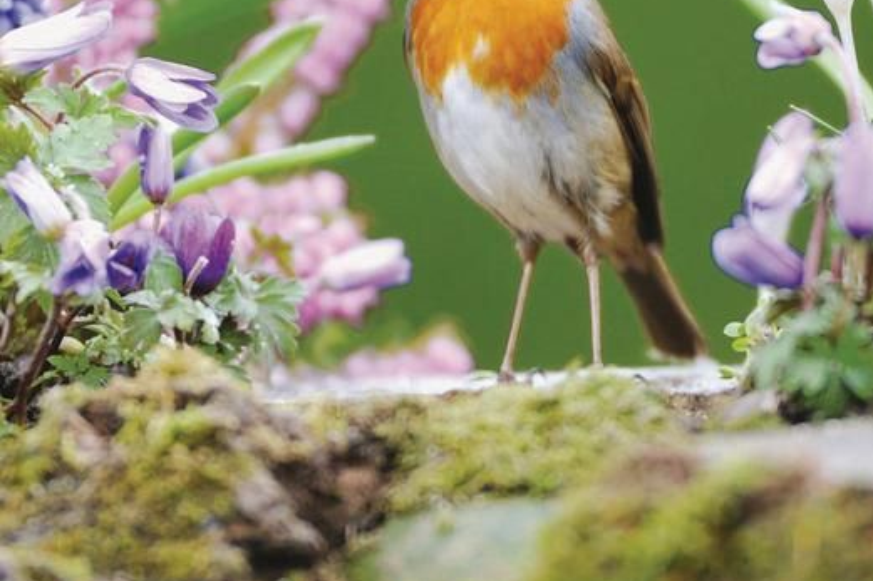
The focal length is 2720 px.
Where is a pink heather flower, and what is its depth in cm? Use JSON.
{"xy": [342, 35], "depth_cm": 75.4}
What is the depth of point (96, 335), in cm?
56.8
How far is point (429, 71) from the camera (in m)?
0.701
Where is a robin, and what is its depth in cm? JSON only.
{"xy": [537, 82], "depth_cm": 68.5}
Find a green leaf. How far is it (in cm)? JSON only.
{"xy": [250, 169], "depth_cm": 61.4}
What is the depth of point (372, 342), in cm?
79.5
